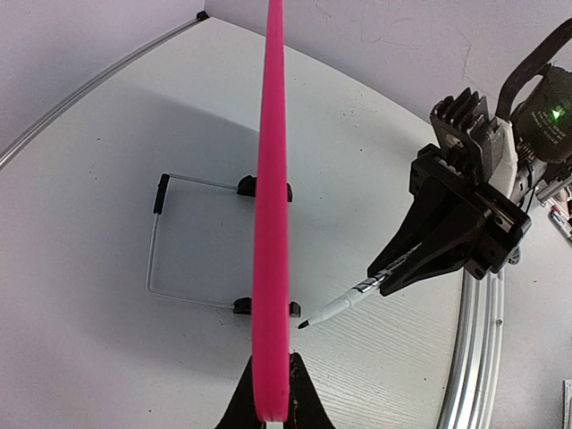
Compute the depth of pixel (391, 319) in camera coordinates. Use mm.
Pixel (391, 319) sits about 364 mm away.
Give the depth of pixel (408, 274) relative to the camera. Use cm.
Its depth is about 18.6 cm.
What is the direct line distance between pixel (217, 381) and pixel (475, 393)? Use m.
Around 0.360 m.
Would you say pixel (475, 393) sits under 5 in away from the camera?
No
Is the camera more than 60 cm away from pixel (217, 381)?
No
